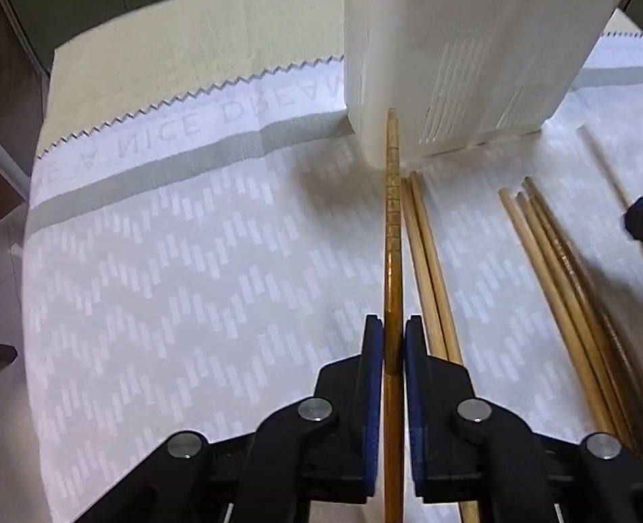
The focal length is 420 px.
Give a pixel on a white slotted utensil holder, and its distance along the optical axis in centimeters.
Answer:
(463, 13), 14.2 centimeters

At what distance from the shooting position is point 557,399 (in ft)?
0.616

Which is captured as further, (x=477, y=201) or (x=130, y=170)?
(x=130, y=170)

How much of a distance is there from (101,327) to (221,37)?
0.243 m

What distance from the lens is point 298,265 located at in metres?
0.225

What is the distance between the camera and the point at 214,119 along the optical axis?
269 millimetres

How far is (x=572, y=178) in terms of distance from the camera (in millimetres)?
239

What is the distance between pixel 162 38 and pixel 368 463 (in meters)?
0.367

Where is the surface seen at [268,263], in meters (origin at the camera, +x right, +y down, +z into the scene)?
(-0.029, 0.001, 0.227)

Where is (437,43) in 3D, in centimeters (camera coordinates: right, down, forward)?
(4.7, -9.4, 15.7)

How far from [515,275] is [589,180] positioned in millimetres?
99

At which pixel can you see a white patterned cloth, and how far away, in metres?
[193, 270], 0.227 metres

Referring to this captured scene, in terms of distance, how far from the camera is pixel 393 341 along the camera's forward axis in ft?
0.409

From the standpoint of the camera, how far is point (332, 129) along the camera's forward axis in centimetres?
26.0

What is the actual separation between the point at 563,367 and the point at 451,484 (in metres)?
0.166

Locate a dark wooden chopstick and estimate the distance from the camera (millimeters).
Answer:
(392, 216), 157 millimeters

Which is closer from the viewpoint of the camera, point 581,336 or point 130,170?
point 581,336

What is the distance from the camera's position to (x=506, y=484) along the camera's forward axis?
6.0cm

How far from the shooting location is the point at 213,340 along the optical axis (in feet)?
0.695

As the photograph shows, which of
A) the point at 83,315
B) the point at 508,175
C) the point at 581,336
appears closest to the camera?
the point at 581,336
